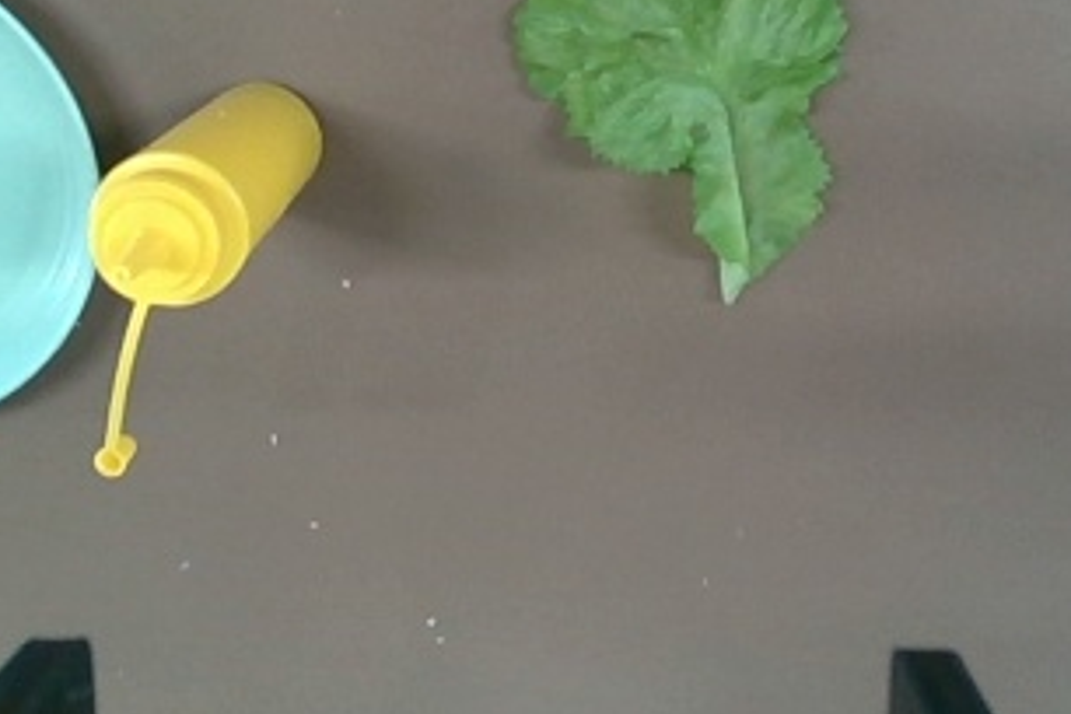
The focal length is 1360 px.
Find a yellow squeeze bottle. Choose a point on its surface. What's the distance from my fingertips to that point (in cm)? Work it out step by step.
Where the fingertips would meet: at (504, 681), depth ~ 16.4 cm
Yellow squeeze bottle: at (176, 218), depth ~ 38.6 cm
Forward = object depth - fingertip depth = 38.6 - 16.4 = 22.2 cm
Right of the fingertips ~ -10.8 cm
Down from the fingertips ~ -5.1 cm
Straight-line distance = sqrt(forward**2 + right**2 + down**2) = sqrt(22.2**2 + (-10.8)**2 + (-5.1)**2) = 25.2 cm
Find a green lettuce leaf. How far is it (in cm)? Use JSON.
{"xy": [680, 26], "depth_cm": 51.9}
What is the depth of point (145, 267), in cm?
38.7
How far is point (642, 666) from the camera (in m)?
0.598
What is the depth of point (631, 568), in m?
0.586
